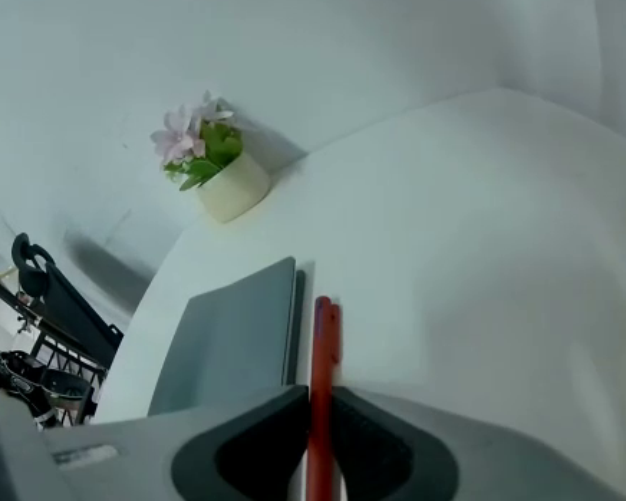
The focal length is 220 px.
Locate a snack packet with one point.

I don't see the snack packet anywhere in the frame.

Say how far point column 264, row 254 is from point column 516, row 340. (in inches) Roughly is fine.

~9 inches

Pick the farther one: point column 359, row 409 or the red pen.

My answer is the red pen.

